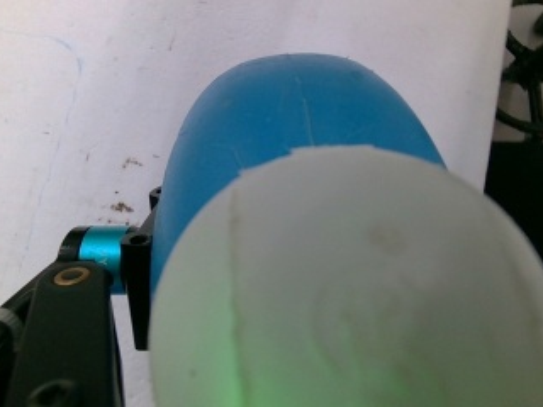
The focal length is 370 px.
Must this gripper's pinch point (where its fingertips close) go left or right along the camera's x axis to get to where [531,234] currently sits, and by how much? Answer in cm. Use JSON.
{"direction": "right", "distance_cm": 21.0}

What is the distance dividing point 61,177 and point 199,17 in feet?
0.52

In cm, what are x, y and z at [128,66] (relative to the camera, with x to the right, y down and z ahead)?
(-10.9, -10.4, 27.4)

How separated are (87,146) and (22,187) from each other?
0.183 feet

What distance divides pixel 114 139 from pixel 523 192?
1.120 ft

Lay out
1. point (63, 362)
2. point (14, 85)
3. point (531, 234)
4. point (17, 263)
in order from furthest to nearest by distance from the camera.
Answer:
point (531, 234) → point (14, 85) → point (17, 263) → point (63, 362)

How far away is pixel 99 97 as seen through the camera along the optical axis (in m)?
0.27

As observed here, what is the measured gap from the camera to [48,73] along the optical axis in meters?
0.28

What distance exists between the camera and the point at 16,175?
26.2cm

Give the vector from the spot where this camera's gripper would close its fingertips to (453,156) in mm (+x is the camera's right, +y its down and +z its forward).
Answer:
(119, -39, 141)

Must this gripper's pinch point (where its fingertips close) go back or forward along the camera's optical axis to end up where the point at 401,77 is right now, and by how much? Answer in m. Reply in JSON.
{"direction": "forward", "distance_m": 0.152}

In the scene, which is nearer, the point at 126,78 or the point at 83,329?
the point at 83,329

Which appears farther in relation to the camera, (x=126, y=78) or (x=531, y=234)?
(x=531, y=234)

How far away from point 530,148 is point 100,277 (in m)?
0.40

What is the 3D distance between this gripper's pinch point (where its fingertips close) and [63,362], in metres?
0.07

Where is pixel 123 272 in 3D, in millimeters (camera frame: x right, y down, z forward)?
(-41, 19, 99)

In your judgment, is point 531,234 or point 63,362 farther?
point 531,234

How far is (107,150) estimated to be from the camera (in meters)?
0.26

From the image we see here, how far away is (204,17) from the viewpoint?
27.8 cm

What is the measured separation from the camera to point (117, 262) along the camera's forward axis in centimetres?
10.0

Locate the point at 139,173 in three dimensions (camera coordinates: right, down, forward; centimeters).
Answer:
(-9.4, -2.1, 26.0)

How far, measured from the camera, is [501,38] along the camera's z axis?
269 millimetres

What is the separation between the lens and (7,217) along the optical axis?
257mm

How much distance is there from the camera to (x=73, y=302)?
0.07 meters

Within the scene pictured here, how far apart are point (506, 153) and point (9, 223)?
421 mm

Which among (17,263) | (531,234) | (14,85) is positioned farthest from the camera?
(531,234)

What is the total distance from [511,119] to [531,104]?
77mm
